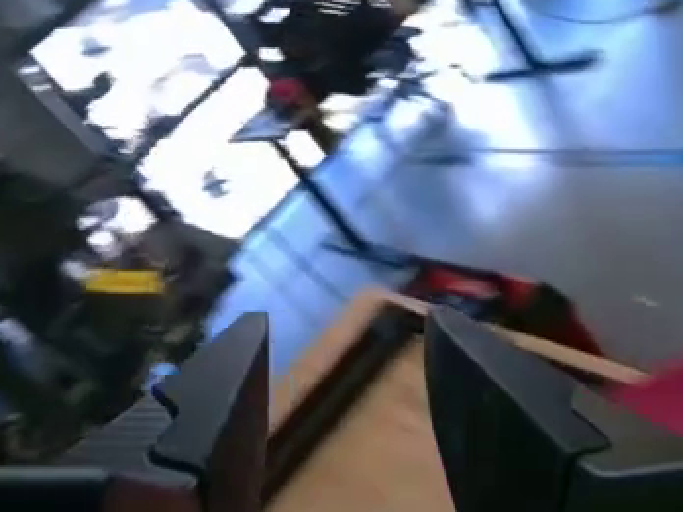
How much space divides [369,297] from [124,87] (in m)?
2.874

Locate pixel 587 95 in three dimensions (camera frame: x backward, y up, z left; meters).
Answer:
(-2.845, 0.706, -1.068)

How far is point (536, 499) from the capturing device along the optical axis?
0.070 m

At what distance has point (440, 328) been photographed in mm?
97

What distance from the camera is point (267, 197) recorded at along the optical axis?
3.646 meters

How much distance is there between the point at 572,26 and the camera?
3460 mm

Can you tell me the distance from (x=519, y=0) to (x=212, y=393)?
4.574 meters

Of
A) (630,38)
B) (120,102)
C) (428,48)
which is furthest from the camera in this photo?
(428,48)

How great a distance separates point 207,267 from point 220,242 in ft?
0.237

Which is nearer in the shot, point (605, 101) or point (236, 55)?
point (605, 101)

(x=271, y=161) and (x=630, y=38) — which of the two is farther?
(x=271, y=161)

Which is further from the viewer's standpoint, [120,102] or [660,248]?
[120,102]

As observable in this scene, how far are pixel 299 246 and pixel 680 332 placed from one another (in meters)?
2.118

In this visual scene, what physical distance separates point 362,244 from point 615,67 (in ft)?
4.460

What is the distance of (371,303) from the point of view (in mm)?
941

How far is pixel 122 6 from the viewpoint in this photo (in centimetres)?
327.1

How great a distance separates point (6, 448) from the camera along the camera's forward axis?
3.837 feet

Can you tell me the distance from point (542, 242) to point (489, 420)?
2.306 metres

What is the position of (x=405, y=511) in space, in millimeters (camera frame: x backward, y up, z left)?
(-645, -251, -61)

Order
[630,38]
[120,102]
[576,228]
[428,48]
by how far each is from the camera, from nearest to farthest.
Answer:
[576,228]
[630,38]
[120,102]
[428,48]

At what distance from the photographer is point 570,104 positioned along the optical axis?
2.867 meters

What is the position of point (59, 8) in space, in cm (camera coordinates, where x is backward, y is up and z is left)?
(-312.0, 128.3, 146.3)

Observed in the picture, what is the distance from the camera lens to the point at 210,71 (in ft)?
11.642
